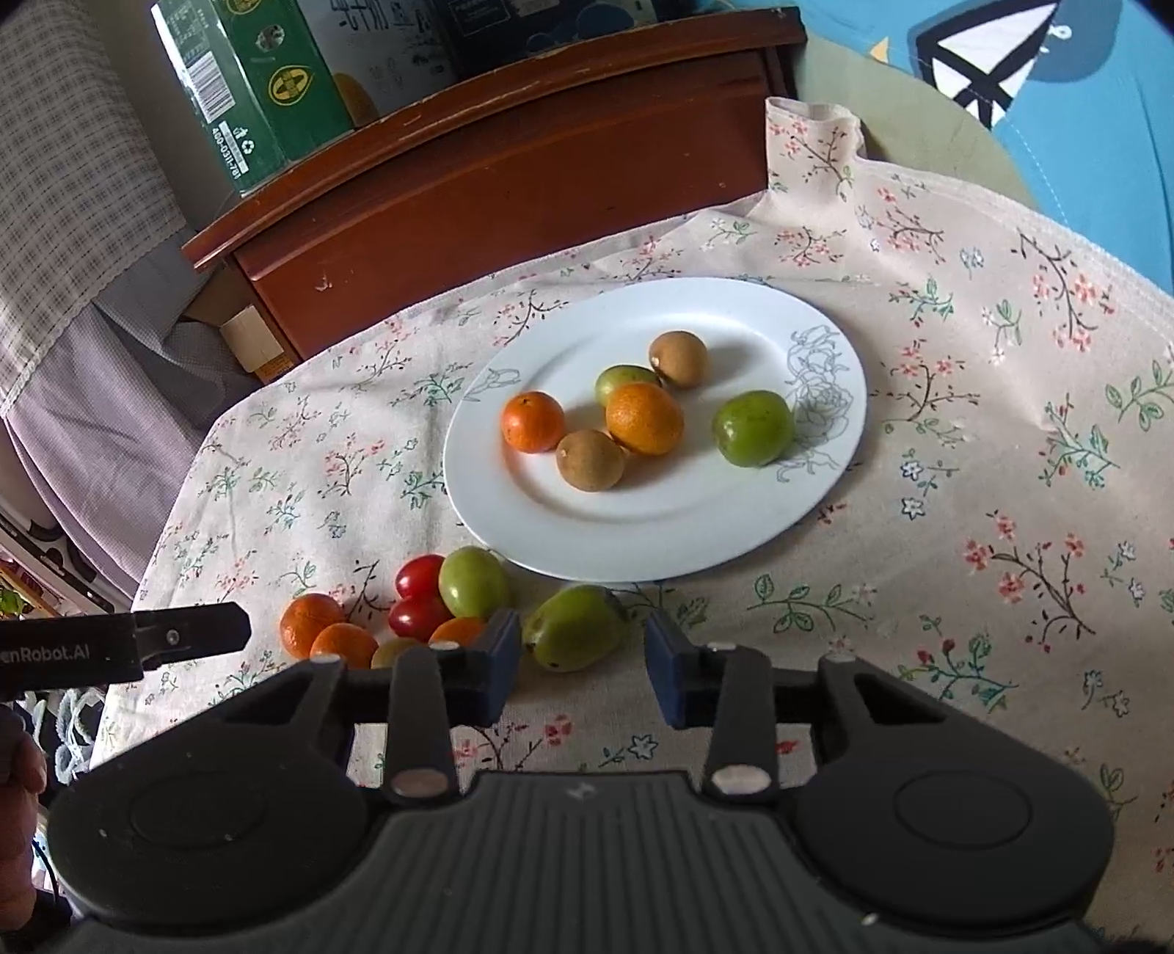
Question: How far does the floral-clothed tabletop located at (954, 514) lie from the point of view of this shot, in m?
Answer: 0.167

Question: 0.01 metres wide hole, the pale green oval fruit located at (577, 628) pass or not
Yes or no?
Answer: no

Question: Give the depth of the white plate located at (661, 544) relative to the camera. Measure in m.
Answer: 0.199

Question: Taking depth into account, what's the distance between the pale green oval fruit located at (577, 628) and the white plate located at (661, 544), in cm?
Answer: 4.7

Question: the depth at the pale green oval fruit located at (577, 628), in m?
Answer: 0.173

